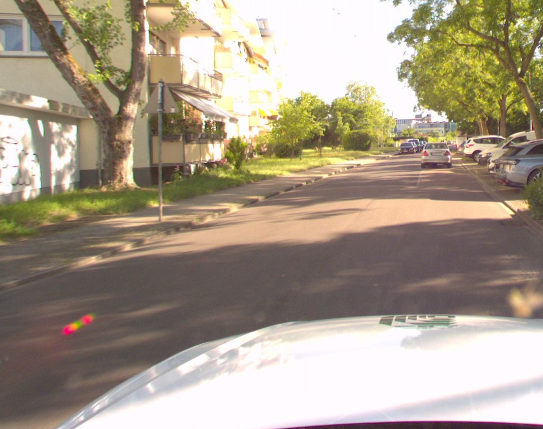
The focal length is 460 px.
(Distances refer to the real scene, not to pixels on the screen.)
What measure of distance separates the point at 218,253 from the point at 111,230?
12.2ft

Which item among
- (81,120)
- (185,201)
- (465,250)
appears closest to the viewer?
(465,250)

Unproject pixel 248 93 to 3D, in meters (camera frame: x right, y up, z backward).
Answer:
(-2.17, 12.72, -51.33)

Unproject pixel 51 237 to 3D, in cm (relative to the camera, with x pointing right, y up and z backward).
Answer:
(-376, -30, -1030)

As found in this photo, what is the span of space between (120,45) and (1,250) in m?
10.1

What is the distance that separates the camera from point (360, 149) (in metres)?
56.7

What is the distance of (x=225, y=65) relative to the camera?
30.6m

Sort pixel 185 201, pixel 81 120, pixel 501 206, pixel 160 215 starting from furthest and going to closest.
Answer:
pixel 81 120 > pixel 185 201 > pixel 160 215 > pixel 501 206

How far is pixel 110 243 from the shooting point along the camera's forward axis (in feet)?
30.6

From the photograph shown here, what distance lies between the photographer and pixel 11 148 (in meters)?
14.1

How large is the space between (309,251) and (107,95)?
1280cm

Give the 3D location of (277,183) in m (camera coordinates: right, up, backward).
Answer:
(0.42, 1.22, -19.67)

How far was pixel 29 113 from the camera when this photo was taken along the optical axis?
14.8 meters

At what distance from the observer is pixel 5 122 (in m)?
13.7

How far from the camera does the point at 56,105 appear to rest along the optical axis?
1503 centimetres

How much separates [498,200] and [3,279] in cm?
1041

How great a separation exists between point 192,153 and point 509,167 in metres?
11.4

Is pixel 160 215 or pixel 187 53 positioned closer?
pixel 160 215

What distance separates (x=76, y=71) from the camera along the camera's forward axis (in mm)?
14322

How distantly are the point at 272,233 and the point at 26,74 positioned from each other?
1248 centimetres

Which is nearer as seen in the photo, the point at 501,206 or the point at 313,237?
the point at 313,237

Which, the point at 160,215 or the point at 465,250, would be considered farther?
the point at 160,215

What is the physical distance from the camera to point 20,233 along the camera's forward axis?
10073 millimetres
